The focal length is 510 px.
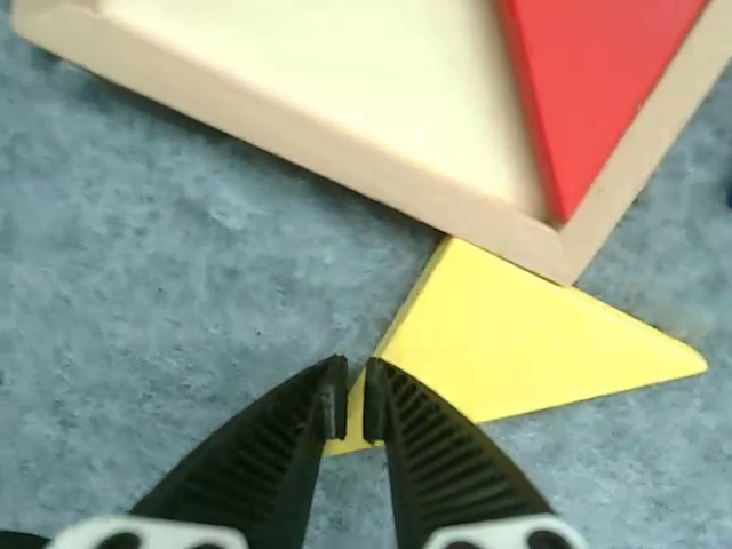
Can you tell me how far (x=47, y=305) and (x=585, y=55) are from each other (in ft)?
0.421

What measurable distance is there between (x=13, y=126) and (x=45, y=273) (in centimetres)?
3.3

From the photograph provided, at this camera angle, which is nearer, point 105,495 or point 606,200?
point 606,200

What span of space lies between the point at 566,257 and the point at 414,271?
3.3cm

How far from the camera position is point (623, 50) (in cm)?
9.3

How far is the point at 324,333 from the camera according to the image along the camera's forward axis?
127 mm

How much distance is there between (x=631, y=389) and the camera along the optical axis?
0.132m

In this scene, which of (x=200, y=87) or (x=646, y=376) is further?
(x=646, y=376)

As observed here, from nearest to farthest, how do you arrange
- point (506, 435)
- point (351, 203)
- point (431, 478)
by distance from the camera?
point (431, 478) < point (351, 203) < point (506, 435)

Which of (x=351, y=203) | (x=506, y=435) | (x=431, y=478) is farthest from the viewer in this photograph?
(x=506, y=435)

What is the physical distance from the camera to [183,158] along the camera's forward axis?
11.0 cm

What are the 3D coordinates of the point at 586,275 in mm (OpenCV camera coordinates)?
(48, 0, 120)

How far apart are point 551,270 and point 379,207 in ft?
0.130

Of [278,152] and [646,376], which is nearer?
[278,152]

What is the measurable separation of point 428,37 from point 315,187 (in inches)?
1.48

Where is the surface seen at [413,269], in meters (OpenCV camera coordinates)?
(0.008, -0.001, 0.120)

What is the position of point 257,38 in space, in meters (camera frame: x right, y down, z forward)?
(-0.022, -0.044, 0.095)

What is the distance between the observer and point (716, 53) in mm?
93

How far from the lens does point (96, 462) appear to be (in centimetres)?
14.4

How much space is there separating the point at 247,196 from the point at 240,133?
17 millimetres

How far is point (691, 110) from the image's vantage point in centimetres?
9.7

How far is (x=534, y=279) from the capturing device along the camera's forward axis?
0.112 m

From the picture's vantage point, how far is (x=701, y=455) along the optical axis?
140 mm
